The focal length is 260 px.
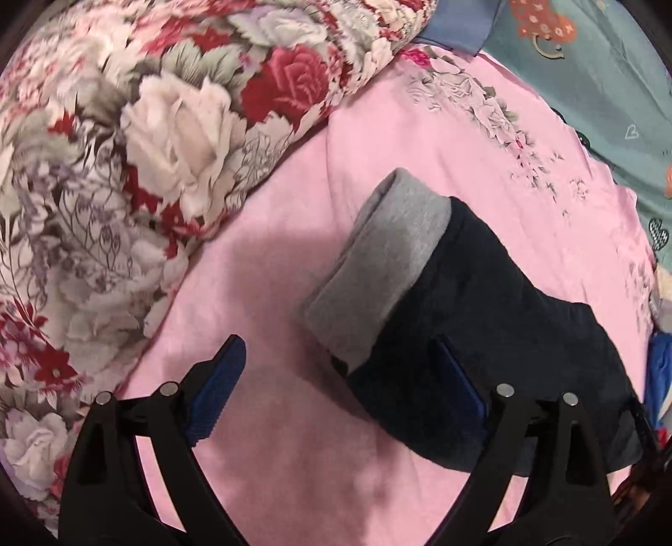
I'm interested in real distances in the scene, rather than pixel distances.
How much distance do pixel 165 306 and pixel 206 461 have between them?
89 millimetres

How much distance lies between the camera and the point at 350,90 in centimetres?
19.3

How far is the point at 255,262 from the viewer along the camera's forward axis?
0.150m

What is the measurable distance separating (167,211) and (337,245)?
0.104 meters

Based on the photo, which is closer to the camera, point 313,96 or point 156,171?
point 156,171

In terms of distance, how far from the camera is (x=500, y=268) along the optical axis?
0.408 feet

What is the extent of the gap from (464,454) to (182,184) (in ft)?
0.605

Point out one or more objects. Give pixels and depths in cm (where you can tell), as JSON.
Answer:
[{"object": "pink bedsheet", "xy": [336, 168], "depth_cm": 18.7}, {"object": "teal patterned cover", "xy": [588, 63]}, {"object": "bulky floral quilt", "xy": [147, 147], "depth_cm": 7.4}, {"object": "dark navy pants", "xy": [483, 336]}]

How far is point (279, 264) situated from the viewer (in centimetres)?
15.3

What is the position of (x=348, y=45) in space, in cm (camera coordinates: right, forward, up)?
(1.0, 14.9, 17.6)

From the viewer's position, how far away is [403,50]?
0.290 metres

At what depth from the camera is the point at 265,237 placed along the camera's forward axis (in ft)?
0.517

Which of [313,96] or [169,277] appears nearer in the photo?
[169,277]

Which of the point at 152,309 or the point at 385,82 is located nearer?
the point at 152,309

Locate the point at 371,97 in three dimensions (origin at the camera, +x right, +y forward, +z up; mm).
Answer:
(39, 236, 185)

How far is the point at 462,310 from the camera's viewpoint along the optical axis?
11.6cm

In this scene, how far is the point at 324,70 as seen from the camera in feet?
0.476

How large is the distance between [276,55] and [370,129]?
12.5 centimetres
